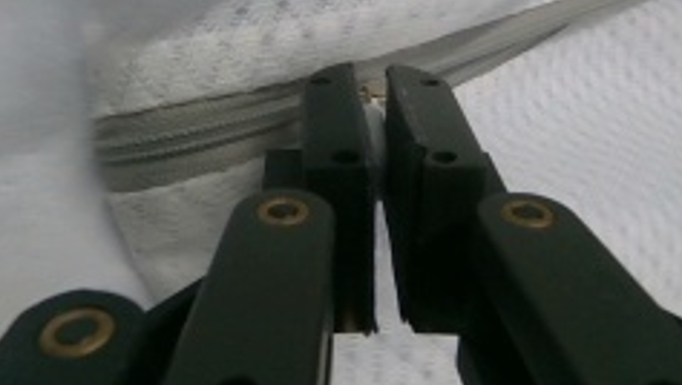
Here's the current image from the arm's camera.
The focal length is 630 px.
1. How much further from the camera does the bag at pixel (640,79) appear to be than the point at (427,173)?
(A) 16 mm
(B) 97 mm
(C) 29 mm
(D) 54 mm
B
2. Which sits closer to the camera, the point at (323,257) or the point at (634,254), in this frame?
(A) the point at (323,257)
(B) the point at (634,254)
A
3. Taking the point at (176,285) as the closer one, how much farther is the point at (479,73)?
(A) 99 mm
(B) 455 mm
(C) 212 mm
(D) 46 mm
D
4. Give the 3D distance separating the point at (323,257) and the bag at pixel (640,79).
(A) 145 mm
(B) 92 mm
A
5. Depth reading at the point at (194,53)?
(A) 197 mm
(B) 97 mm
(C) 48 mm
B
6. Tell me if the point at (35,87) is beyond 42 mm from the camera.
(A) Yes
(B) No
A
